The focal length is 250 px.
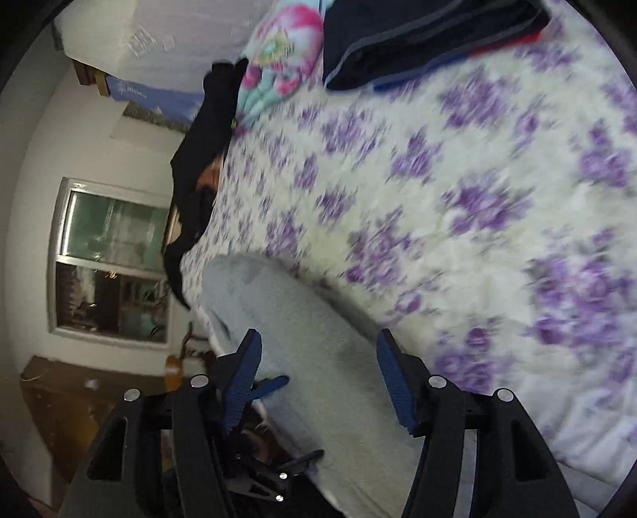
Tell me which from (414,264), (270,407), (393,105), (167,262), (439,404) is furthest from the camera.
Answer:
(167,262)

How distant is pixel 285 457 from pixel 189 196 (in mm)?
823

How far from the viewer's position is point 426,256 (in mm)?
162

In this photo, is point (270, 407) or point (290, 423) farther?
point (270, 407)

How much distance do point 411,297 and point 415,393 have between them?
3.97 inches

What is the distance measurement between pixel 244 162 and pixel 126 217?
1.581 metres

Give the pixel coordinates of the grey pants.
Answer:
[278, 311]

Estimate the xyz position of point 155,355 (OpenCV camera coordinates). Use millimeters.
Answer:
(-1289, 650, 1514)

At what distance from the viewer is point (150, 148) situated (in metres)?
1.320

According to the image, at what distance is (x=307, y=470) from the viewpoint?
197 millimetres

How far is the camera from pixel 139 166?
1315 millimetres

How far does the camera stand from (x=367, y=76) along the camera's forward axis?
191 millimetres

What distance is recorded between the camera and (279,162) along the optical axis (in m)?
0.355

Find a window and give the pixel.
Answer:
(111, 255)

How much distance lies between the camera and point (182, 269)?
959mm

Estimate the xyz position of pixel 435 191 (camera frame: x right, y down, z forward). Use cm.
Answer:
(8.7, -6.1, 16.5)

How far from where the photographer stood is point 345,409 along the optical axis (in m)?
0.177

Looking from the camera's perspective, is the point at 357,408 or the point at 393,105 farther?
the point at 393,105

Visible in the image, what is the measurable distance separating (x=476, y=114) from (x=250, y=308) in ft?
0.956
